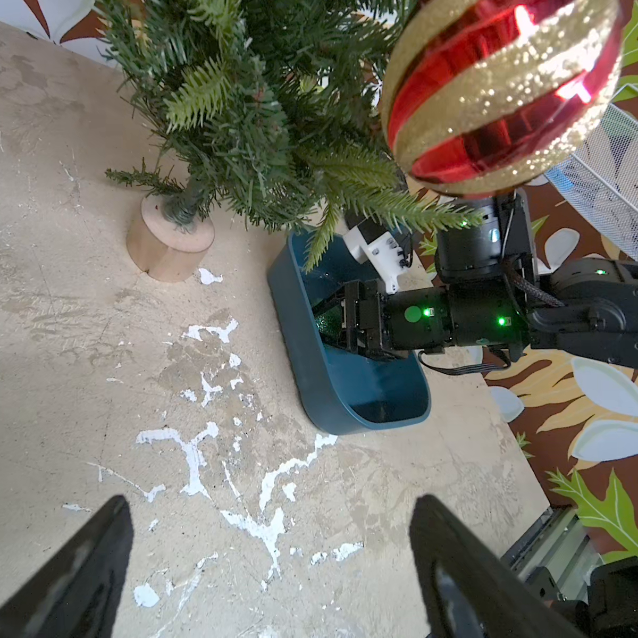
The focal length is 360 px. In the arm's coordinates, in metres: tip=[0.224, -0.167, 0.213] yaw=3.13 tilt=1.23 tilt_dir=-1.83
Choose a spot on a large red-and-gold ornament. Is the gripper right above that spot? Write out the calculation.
Large red-and-gold ornament: pixel (501, 72)
Going straight down, the gripper lands at: (94, 581)
Gap right in the image ~ 0.024 m
Gap up in the image ~ 0.104 m
Image right, in the arm's axes = (cos(yaw), sin(yaw)) = (cos(3.13), sin(3.13)) = (-1.000, 0.012)
Image up, in the arm's axes = (-sin(yaw), cos(yaw)) = (-0.012, -1.000)
Move = gap right * image right + gap up * image up = 0.024 * (-1.000, 0.012) + 0.104 * (-0.012, -1.000) = (-0.025, -0.104) m
New position = tip + move = (0.224, -0.167) + (-0.025, -0.104) = (0.199, -0.271) m
Distance to move = sqrt((-0.025)**2 + (-0.104)**2) = 0.107 m
Lined up (within 0.02 m)? 0.107 >= 0.02, so no
